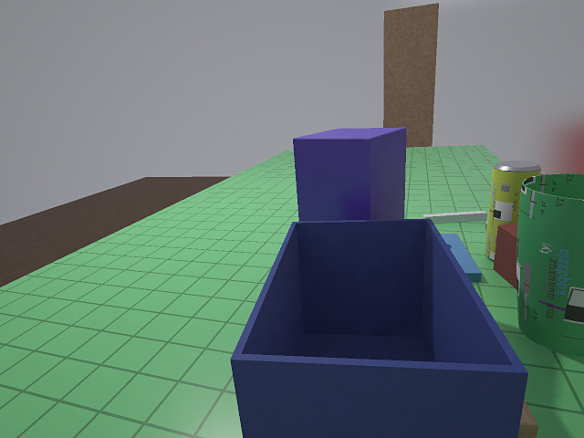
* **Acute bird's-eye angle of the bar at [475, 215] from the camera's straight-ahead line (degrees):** 88
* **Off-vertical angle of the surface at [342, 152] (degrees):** 0
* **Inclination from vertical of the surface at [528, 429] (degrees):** 2
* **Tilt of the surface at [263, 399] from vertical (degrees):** 0
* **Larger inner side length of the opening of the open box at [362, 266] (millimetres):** 180
